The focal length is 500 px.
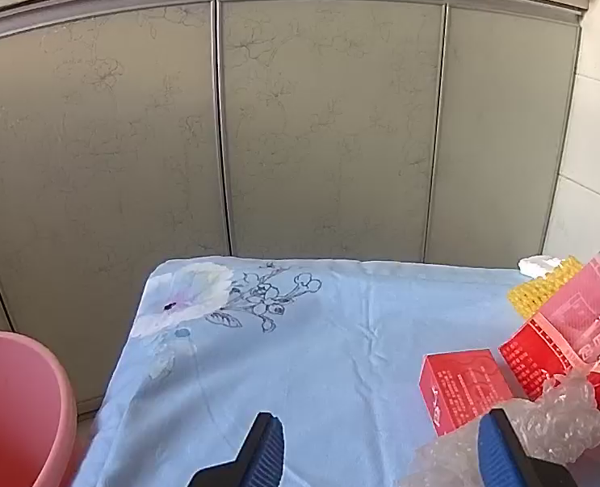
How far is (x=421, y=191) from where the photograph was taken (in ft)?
3.061

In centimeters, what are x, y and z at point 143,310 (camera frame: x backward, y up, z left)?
(-36.8, -4.8, 12.1)

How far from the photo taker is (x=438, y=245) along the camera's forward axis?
1.010m

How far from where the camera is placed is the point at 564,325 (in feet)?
0.877

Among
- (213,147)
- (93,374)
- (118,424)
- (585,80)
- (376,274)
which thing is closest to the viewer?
(118,424)

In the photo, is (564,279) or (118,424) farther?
(564,279)

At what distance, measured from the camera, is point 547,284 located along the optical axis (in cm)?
32.2

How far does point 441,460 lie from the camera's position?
0.181 metres

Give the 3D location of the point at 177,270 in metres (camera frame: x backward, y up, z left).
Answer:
(-0.399, -0.020, 0.101)

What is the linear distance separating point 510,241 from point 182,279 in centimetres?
91.7

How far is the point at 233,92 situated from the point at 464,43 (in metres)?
0.426

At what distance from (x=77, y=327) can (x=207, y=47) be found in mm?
485

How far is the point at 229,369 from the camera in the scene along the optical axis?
30.7 centimetres

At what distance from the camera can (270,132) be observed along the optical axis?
77.1 centimetres

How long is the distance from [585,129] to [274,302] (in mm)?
935

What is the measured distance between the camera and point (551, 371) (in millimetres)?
260

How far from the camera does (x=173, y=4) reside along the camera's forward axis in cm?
63.1

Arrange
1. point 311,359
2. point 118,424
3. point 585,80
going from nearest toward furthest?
point 118,424 < point 311,359 < point 585,80

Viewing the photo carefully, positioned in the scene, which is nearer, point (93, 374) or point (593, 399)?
point (593, 399)

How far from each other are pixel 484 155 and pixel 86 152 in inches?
29.02

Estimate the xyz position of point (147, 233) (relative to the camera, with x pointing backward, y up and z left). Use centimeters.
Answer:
(-76.2, 1.9, 24.1)

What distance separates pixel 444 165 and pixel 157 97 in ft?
1.787

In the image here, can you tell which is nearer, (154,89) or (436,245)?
(154,89)
